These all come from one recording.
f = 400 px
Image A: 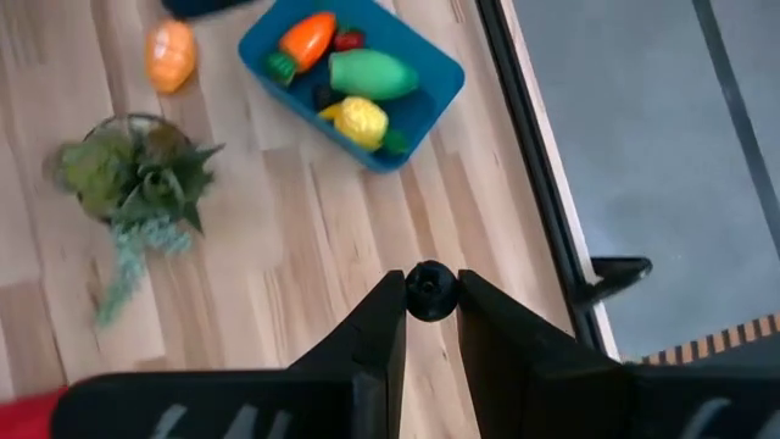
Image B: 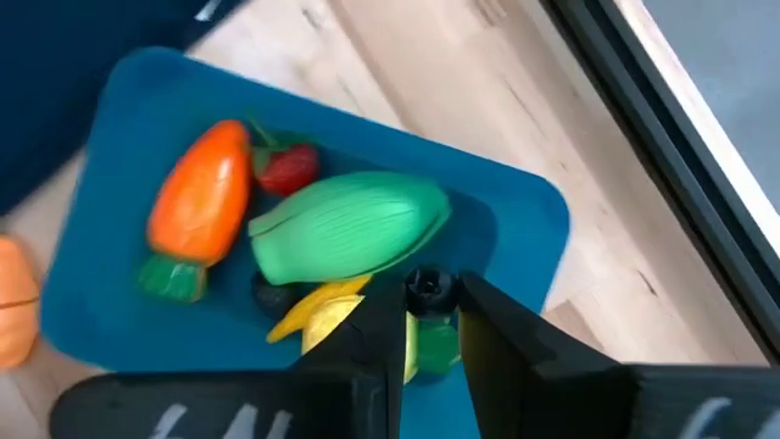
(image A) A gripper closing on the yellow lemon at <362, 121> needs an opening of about 57 millimeters.
